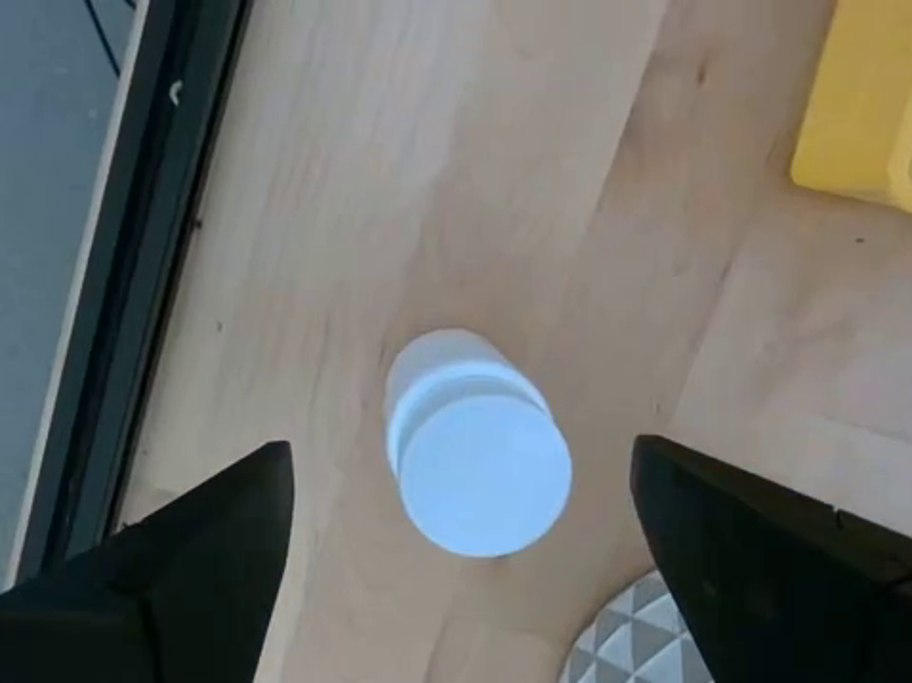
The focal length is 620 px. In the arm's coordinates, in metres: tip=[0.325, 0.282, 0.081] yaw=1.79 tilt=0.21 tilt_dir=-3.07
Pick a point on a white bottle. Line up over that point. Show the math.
White bottle: at (479, 455)
Where the gripper would land: (452, 438)
Gap right in the picture ≈ 0.005 m
Gap up in the picture ≈ -0.003 m
Picture right, in the arm's axes = (cos(yaw), sin(yaw)) = (cos(1.79), sin(1.79)) = (-0.217, 0.976)
Picture up, in the arm's axes = (-sin(yaw), cos(yaw)) = (-0.976, -0.217)
Move = gap right · picture right + gap up · picture up = 0.005 · (-0.217, 0.976) + (-0.003) · (-0.976, -0.217) = (0.002, 0.006) m
Target = tip + move = (0.325, 0.282) + (0.002, 0.006) = (0.327, 0.288) m
Length of the move = √(0.002² + 0.006²) = 0.006 m
Lined up before the move (within 0.02 m)? 0.006 < 0.02, so yes
